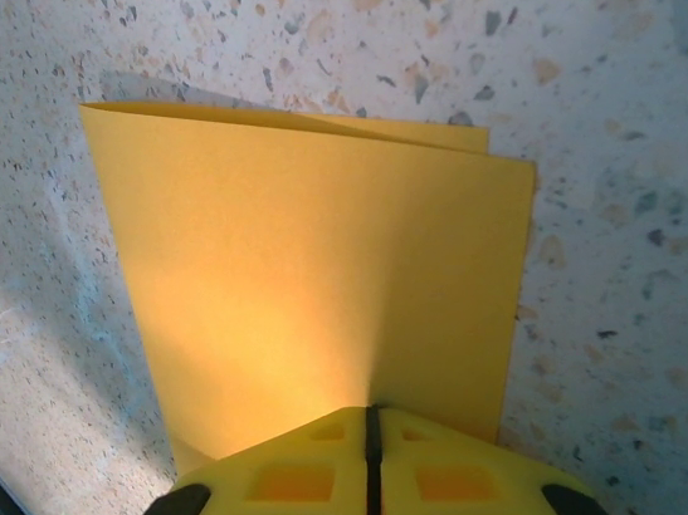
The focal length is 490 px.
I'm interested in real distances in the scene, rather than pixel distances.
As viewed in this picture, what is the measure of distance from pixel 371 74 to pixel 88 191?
0.333ft

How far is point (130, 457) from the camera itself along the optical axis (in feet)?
0.65

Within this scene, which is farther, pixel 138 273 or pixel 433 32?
pixel 138 273

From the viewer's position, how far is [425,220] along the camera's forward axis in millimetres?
70

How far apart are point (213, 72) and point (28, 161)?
0.332 ft

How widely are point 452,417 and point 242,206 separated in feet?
0.17

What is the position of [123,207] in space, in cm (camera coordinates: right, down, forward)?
(-5.4, -1.2, 12.2)

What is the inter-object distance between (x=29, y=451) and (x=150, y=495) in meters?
0.17

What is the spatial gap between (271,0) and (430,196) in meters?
0.04

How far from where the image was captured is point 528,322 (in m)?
0.07

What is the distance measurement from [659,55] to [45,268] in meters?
0.20

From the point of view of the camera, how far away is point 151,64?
0.326 feet

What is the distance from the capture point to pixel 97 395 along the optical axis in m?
0.20

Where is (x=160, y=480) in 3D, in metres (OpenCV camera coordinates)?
(-0.068, 0.082, 0.184)

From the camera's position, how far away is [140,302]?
13.6cm

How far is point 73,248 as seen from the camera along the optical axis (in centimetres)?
15.8

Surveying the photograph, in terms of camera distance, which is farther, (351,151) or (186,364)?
(186,364)

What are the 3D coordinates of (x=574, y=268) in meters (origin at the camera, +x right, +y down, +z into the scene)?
(0.029, 0.001, 0.060)

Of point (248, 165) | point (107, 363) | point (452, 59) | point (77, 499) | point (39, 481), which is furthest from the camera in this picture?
point (39, 481)

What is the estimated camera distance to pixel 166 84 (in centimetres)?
9.8

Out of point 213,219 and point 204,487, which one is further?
point 213,219

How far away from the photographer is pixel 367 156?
0.07 m

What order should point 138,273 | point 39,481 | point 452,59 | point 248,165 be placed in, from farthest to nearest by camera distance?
point 39,481 > point 138,273 > point 248,165 > point 452,59
